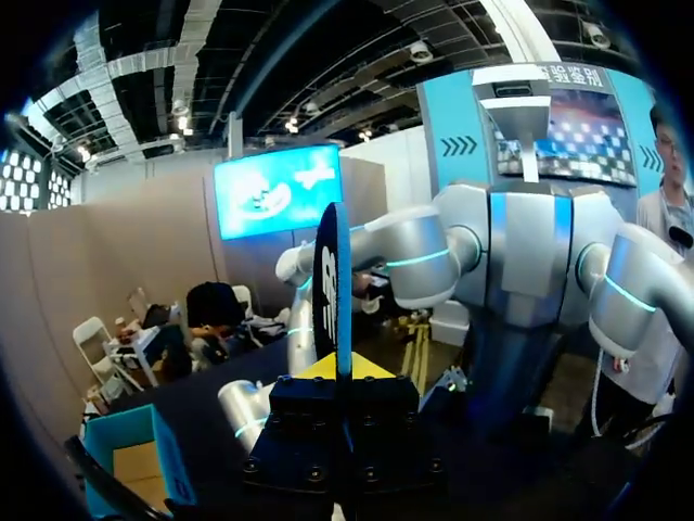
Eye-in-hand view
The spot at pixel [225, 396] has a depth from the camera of 0.39 m.
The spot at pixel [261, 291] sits 2.08 m from the camera.
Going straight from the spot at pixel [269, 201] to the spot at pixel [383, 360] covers 1.67 m.
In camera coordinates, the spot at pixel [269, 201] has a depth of 1.67 m.
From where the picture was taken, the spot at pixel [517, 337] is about 0.53 m away.
